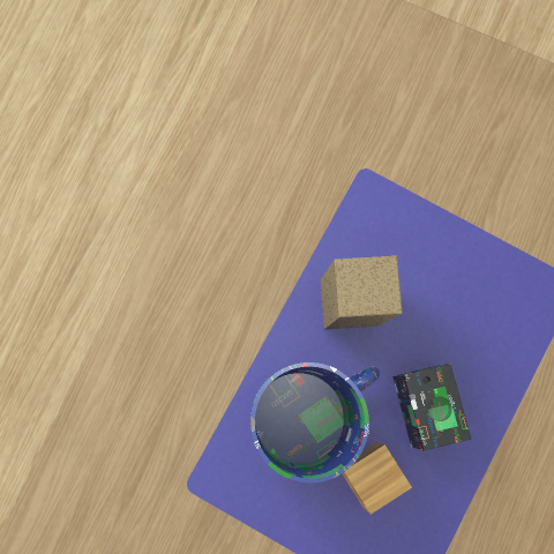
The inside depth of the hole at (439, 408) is 1cm.
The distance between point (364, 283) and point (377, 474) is 17cm.
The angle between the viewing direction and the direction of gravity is 9°.
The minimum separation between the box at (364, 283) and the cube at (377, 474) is 10cm.
